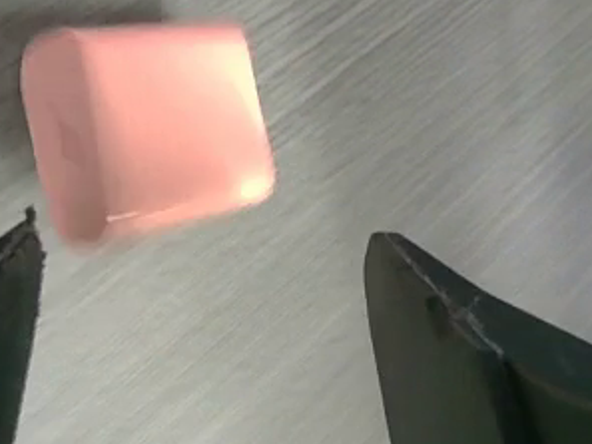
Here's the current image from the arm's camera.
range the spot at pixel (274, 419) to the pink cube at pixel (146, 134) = 5.8 inches.
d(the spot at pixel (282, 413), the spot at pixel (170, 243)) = 3.6 inches.
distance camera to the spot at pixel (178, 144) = 6.2 inches.
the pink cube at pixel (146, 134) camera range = 6.0 inches.
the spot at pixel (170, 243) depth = 8.2 inches.
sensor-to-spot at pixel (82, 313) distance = 7.8 inches.
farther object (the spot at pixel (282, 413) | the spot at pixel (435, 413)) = The spot at pixel (282, 413).
